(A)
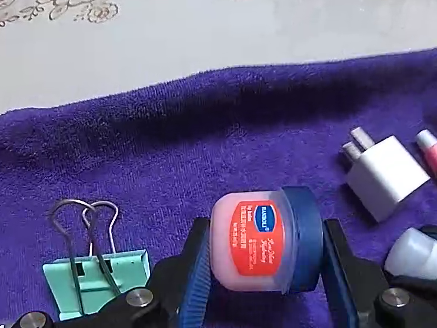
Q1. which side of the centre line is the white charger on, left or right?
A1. Right

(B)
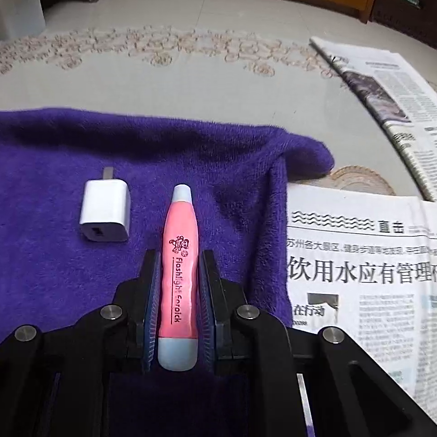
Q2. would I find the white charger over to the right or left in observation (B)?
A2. Left

